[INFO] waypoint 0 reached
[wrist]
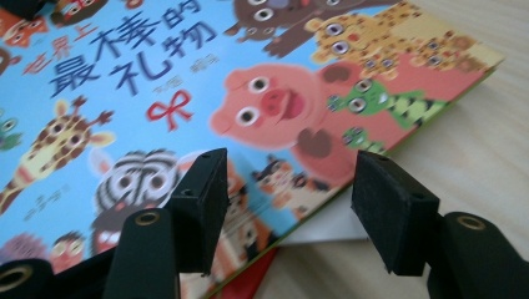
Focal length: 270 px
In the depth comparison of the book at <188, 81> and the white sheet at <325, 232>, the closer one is the white sheet.
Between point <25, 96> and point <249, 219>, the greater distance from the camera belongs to point <25, 96>.
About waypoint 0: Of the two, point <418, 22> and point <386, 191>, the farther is point <418, 22>.
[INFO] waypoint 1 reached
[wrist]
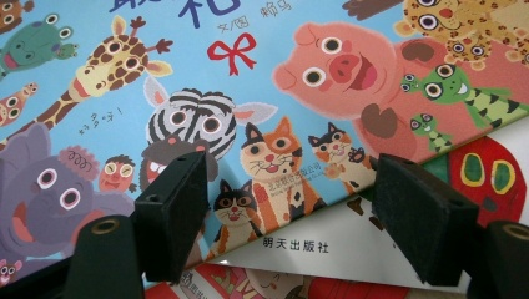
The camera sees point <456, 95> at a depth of 11.7cm.
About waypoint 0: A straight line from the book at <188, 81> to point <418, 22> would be 11.5cm long.
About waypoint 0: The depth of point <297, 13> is 15.1cm.
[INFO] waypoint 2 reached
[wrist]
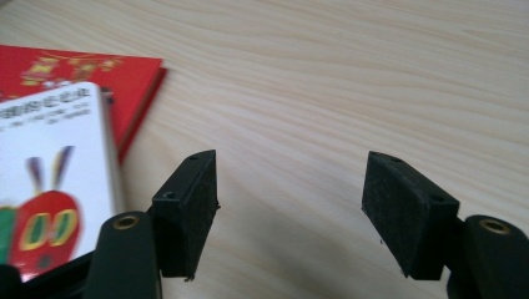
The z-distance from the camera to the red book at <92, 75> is 16.8cm.
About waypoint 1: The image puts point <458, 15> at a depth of 13.8cm.
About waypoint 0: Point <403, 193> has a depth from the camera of 6.6cm.
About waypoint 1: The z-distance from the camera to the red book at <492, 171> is 11.7cm.
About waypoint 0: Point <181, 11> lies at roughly 16.8cm from the camera.
